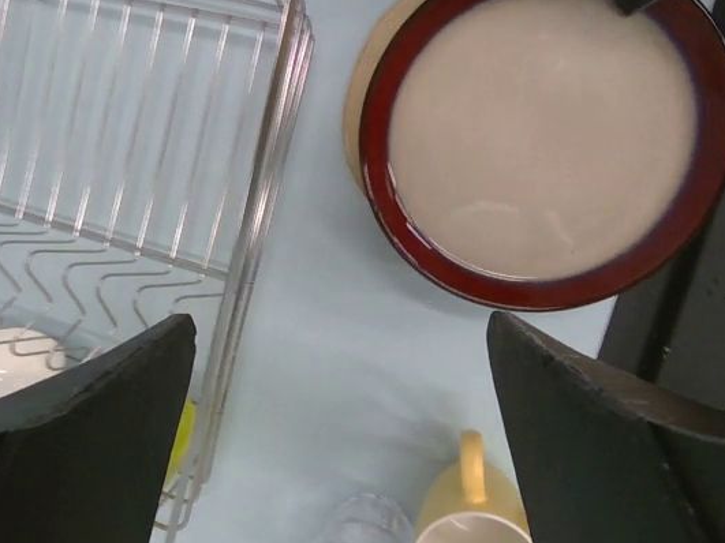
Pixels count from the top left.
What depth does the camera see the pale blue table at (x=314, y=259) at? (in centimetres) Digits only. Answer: 42.5
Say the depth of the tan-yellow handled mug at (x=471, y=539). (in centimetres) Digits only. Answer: 33.8
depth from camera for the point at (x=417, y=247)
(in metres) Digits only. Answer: 0.325
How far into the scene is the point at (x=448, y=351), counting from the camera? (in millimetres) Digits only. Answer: 412
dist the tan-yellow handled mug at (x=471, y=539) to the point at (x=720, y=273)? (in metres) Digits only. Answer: 0.247
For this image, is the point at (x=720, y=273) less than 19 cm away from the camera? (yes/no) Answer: No
